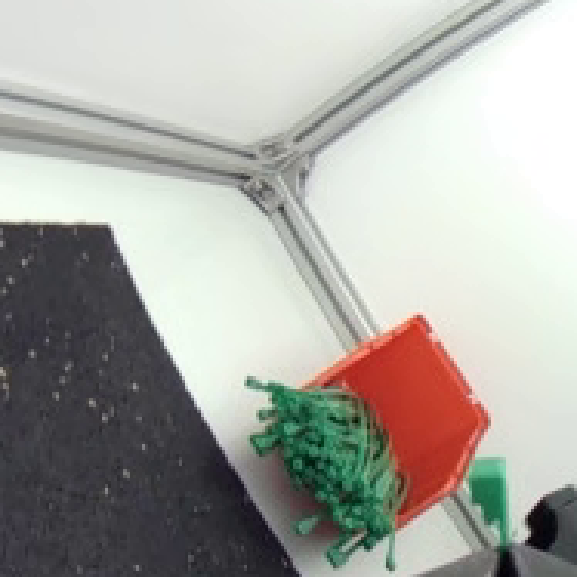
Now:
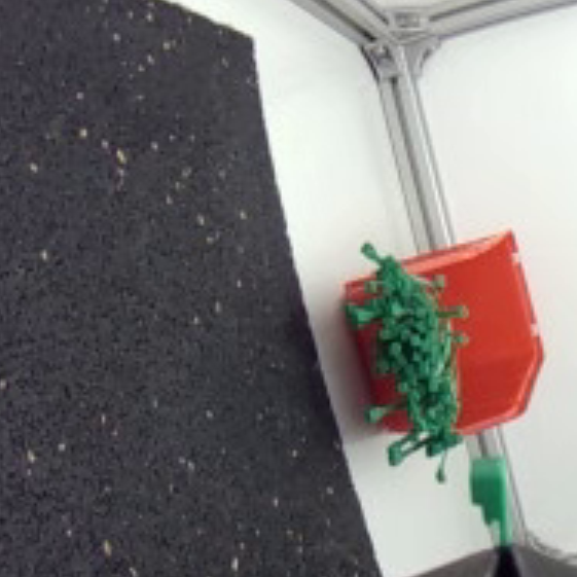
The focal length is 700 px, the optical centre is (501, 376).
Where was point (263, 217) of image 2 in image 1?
[157, 381]
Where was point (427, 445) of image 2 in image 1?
[365, 541]
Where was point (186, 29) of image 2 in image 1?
[40, 241]
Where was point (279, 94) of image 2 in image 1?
[155, 264]
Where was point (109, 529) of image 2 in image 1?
out of view
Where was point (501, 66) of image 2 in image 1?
[373, 162]
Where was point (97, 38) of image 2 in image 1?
out of view
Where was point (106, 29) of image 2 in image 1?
out of view
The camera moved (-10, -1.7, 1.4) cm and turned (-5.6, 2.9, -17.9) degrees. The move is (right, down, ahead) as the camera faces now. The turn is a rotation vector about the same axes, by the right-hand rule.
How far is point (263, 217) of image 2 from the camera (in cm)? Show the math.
Match in image 1: (157, 381)
Lens distortion: too large to triangulate
Estimated depth ≈ 44.0 cm
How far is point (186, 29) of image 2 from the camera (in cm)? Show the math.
Match in image 1: (40, 241)
Lens distortion: too large to triangulate
Estimated depth ≈ 36.8 cm
